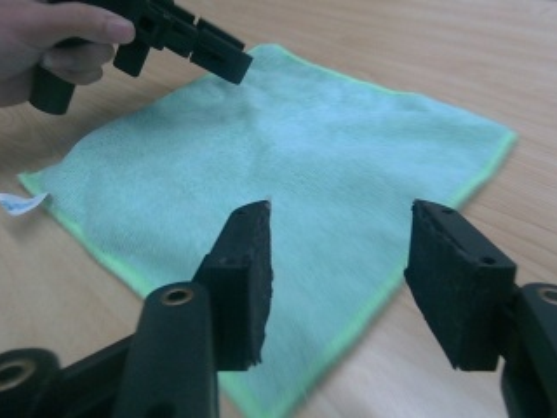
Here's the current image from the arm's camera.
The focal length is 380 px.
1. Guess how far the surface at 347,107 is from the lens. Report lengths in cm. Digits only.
30
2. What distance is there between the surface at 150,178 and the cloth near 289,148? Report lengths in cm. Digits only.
10
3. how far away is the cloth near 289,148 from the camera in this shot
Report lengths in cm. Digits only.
27
